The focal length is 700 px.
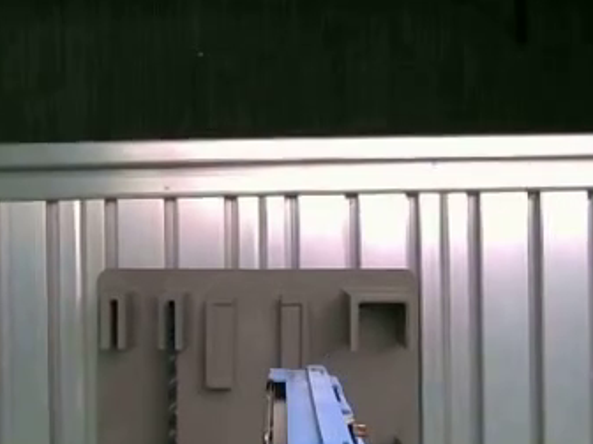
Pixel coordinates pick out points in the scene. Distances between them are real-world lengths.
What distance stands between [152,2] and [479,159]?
96.9cm

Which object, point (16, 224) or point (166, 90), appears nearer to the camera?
point (16, 224)

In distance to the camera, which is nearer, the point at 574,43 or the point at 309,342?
the point at 309,342

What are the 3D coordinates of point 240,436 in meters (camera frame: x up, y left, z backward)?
(-0.137, 0.036, -0.441)

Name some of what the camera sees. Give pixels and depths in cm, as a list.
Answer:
- grey fixture [221, 303]: 43.8 cm

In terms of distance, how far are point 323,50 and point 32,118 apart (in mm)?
545

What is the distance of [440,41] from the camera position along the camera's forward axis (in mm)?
1282

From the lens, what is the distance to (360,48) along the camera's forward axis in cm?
128.0

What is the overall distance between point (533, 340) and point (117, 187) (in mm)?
290

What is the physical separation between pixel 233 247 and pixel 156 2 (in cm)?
94.4

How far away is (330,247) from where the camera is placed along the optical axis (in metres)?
0.457

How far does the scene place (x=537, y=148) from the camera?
46.1 centimetres

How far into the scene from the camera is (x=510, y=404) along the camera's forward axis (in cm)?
45.5

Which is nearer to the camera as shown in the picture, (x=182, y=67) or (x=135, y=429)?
(x=135, y=429)

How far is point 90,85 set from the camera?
1.270 m

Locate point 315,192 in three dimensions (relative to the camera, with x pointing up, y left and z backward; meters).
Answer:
(0.019, -0.012, -0.460)

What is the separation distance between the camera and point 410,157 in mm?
461

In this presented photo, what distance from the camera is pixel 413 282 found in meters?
0.450
